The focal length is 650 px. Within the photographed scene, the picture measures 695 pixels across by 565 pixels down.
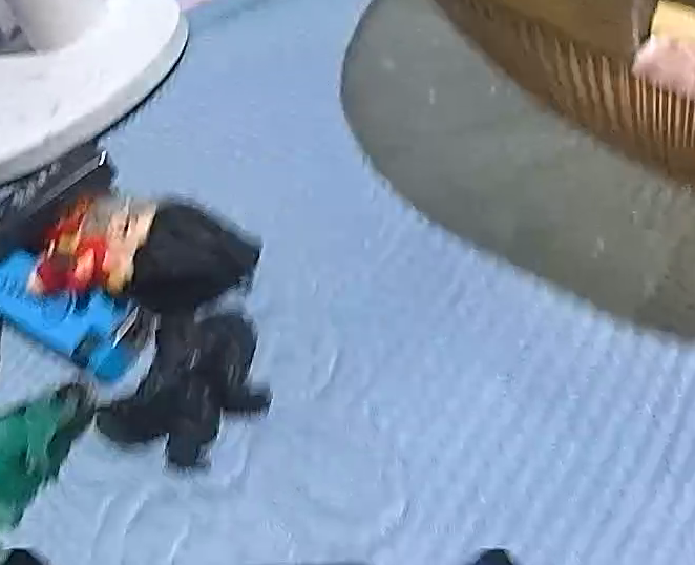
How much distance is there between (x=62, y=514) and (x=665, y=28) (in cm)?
27.8

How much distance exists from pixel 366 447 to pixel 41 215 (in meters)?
0.15

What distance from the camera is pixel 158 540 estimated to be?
0.496ft

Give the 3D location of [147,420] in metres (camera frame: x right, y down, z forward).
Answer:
(-0.056, 0.038, 0.172)

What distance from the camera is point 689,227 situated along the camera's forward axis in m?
0.18

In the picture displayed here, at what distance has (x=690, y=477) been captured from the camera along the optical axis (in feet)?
0.44

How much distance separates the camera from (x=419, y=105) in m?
0.23

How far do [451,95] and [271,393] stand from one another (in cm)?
13.4

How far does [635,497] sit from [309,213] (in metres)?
0.13

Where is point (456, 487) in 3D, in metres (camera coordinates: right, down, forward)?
(0.027, 0.047, 0.146)

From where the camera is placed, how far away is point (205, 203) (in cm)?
22.7

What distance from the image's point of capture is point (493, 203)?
19.9cm

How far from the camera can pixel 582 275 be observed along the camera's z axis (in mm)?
176

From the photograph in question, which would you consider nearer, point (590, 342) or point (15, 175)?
point (590, 342)

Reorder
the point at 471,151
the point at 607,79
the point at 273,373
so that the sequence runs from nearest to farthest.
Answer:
the point at 607,79, the point at 273,373, the point at 471,151

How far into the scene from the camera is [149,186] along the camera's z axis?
0.790ft

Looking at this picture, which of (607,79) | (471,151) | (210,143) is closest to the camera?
(607,79)

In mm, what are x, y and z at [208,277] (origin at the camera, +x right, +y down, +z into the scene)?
(-40, -2, 185)

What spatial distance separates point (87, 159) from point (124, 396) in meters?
0.10

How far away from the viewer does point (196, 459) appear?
16.4 cm

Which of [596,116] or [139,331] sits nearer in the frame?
[596,116]

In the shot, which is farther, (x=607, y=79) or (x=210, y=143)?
(x=210, y=143)

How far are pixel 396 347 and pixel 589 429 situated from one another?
0.06 metres
